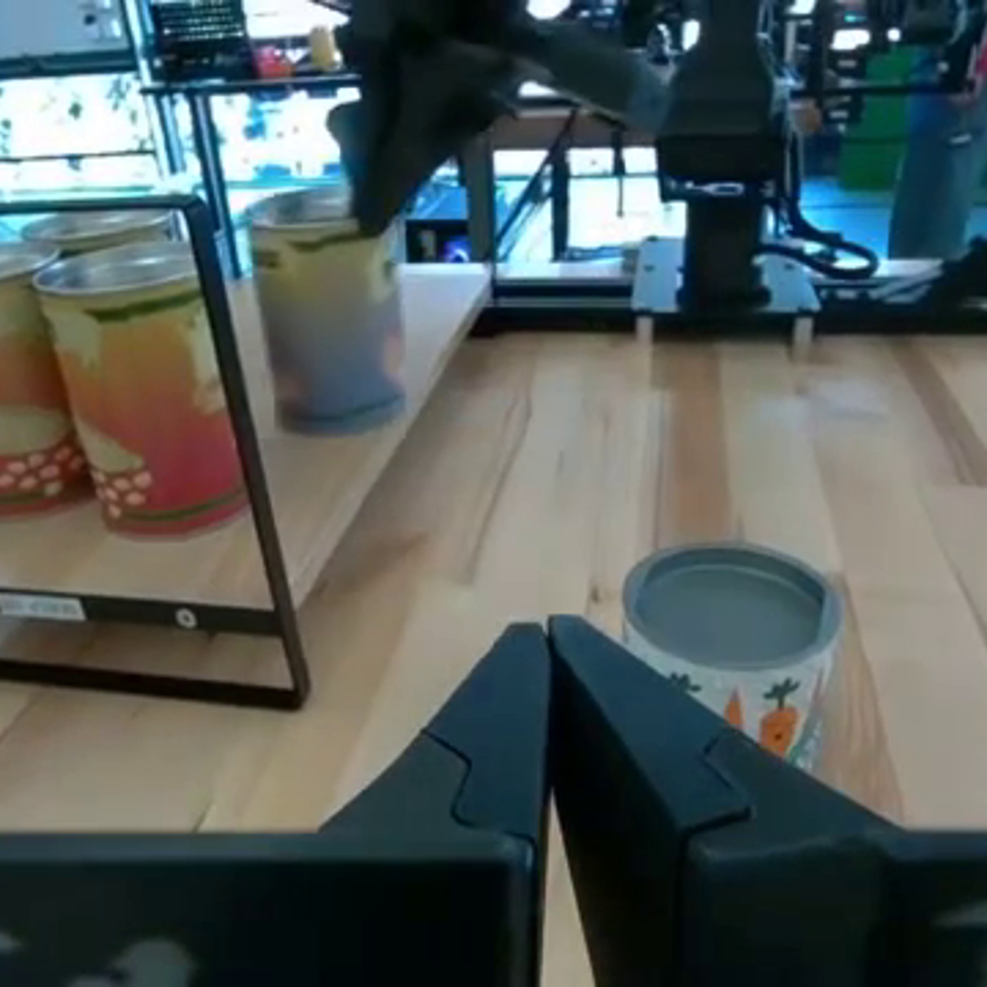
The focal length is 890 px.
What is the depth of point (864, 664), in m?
0.33
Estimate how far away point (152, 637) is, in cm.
36.4
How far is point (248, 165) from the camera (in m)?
3.58
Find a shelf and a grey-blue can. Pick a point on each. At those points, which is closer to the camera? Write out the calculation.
Shelf: at (67, 560), depth ≈ 33.9 cm
Grey-blue can: at (327, 313), depth ≈ 39.8 cm
Comparison: 33.9 < 39.8
Closer: shelf
